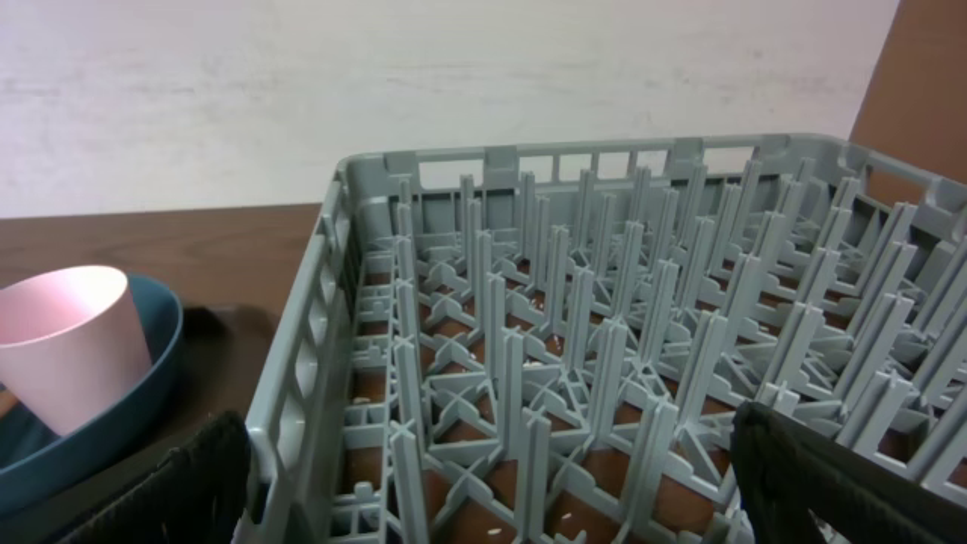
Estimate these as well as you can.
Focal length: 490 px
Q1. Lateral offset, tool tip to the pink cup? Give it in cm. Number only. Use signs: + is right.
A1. -21.2

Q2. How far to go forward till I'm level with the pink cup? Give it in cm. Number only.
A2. 13.8

